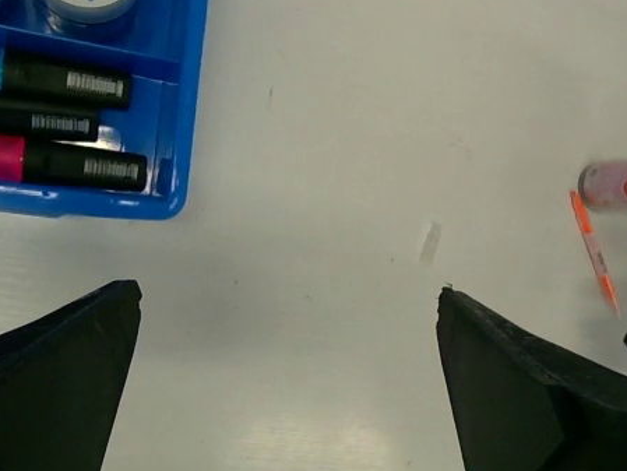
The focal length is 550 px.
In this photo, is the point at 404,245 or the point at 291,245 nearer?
the point at 291,245

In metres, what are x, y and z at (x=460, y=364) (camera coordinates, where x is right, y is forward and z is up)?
(0.034, 0.126, -0.029)

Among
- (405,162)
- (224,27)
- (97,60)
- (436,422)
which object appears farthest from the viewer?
(436,422)

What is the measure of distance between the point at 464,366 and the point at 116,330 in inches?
3.23

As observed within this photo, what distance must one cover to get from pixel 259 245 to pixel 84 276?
4.80 inches

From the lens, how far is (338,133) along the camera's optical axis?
1.391 ft

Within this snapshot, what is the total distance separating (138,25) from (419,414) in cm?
37.5

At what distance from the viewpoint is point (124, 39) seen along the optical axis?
35.6 cm

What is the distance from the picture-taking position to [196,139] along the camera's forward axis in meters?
0.383

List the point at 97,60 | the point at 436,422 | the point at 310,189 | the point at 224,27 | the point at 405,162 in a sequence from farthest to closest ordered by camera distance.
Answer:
1. the point at 436,422
2. the point at 405,162
3. the point at 310,189
4. the point at 224,27
5. the point at 97,60

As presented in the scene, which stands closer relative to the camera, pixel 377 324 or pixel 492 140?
pixel 377 324

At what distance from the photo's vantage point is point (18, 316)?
34.7cm

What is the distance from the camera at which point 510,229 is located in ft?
1.625

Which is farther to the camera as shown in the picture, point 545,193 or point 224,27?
point 545,193

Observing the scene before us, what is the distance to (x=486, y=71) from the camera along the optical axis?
47.3cm

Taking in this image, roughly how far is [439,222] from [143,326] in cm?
25.1

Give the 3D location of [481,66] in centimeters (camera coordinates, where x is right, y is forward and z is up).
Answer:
(14.4, 47.1, 14.5)

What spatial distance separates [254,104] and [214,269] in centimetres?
12.3

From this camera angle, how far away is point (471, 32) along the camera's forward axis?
0.465m

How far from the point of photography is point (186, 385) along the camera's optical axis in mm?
392

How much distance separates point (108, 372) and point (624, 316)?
57.0 cm

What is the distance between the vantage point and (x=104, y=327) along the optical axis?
12.4 cm

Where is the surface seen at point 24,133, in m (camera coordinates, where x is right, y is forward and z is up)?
(-0.173, 0.325, 0.061)
